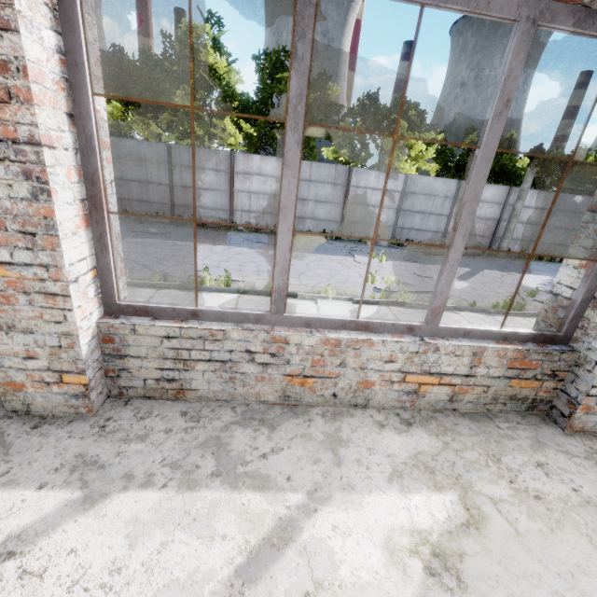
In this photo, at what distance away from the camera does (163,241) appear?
12.0 metres

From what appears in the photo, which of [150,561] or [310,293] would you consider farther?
[310,293]

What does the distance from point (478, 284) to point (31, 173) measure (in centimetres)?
1269

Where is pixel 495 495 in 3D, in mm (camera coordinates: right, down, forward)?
(1323, 1323, 2002)

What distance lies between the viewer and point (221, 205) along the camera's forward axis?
15781 mm

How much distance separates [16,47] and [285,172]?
1.39m

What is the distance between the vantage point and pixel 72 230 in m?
1.82

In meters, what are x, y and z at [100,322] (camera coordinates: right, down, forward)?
(-1.43, 0.17, 2.15)

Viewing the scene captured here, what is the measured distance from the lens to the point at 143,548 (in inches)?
59.6

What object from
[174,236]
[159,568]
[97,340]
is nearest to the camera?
[159,568]

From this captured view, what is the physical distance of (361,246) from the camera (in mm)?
15375

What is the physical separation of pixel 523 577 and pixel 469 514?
0.34m

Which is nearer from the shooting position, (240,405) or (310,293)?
(240,405)

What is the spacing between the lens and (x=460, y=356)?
2.49 m

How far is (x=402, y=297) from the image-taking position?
846 centimetres

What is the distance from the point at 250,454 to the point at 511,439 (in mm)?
2151

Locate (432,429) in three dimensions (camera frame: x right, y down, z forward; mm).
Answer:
(1118, 1095, 2494)

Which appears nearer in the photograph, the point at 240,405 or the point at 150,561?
the point at 150,561

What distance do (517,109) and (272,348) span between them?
342ft

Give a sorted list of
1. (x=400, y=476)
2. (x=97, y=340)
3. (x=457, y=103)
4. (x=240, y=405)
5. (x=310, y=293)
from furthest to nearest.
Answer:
(x=457, y=103) → (x=310, y=293) → (x=240, y=405) → (x=97, y=340) → (x=400, y=476)

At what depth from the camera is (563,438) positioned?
2564 mm

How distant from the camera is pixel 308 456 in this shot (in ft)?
6.96

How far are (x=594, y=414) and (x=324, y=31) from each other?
8818cm
